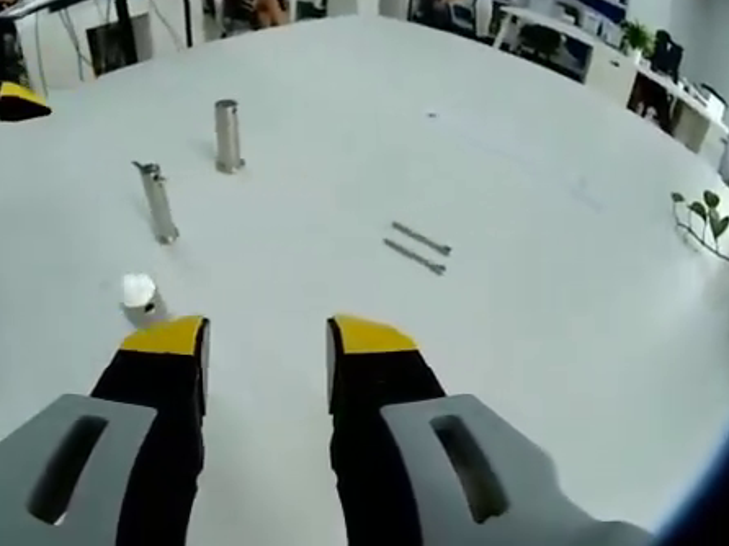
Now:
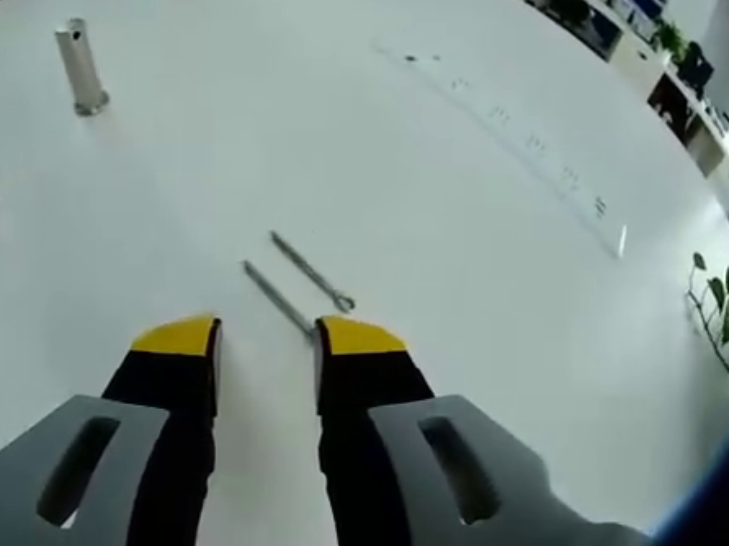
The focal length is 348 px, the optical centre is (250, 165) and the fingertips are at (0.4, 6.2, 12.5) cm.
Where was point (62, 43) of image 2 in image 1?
[220, 116]
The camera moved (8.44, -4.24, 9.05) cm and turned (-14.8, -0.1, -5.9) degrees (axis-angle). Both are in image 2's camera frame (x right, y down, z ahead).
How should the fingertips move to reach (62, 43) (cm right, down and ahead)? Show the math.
Match in image 1: (220, 116)
Lens distortion: too large to triangulate
Depth by eye: about 17.7 cm
Right of the camera: about -11.3 cm
Down from the camera: about -7.3 cm
Offset = (right, down, depth) - fingertips = (-11.3, -7.3, 17.7) - (0.4, 6.2, 12.5) = (-11.7, -13.5, 5.2) cm
Between the fingers? no
